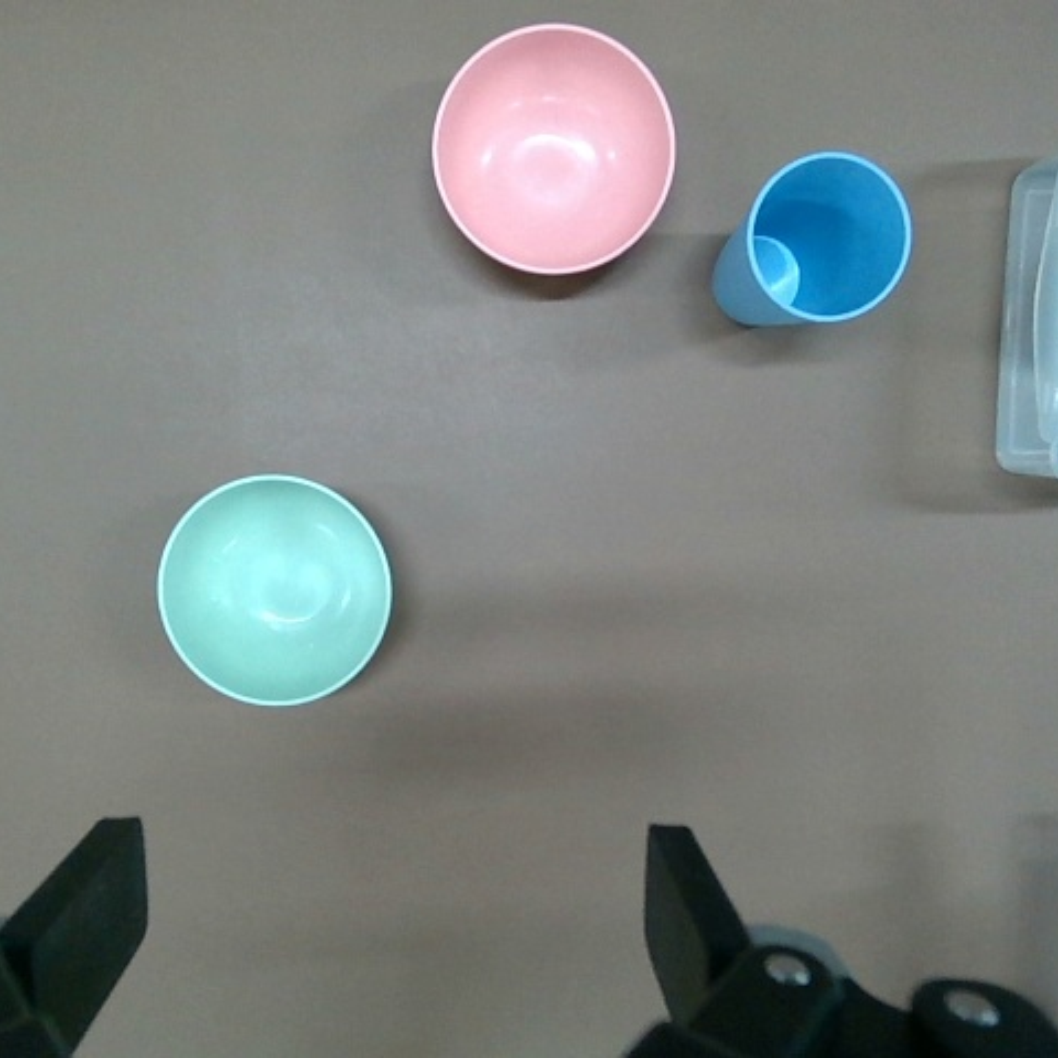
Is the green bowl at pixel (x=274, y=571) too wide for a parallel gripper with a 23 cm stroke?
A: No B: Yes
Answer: A
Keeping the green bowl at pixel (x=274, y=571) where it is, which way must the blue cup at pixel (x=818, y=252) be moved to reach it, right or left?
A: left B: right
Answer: A
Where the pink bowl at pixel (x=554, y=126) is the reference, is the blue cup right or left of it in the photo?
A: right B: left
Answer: A
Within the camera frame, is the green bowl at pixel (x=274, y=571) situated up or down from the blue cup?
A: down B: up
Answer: A
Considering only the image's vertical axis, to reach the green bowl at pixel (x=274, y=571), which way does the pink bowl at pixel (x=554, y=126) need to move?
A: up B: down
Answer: B
